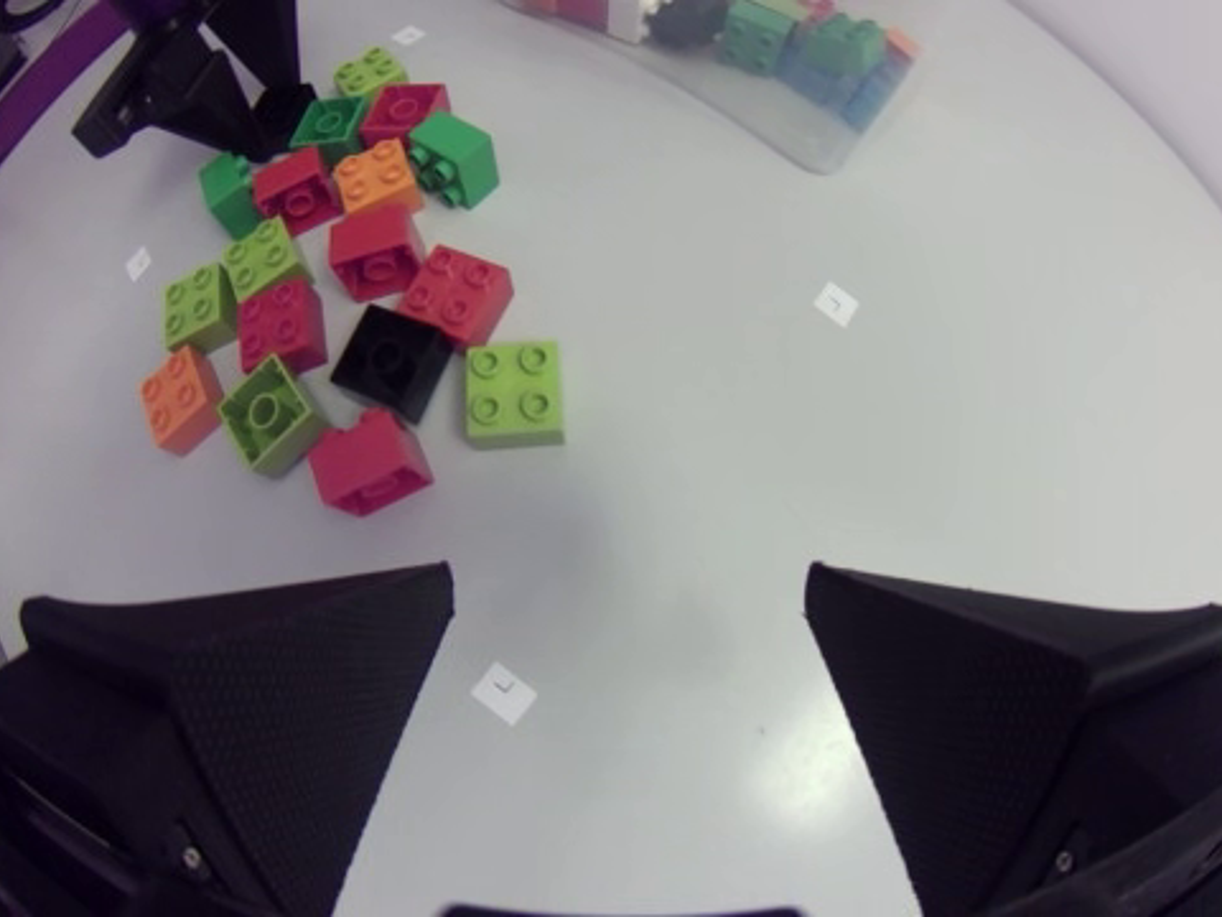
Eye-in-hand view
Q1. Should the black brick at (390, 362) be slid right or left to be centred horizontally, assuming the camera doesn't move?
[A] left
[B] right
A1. [B]

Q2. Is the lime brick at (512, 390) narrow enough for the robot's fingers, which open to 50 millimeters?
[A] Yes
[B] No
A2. [A]

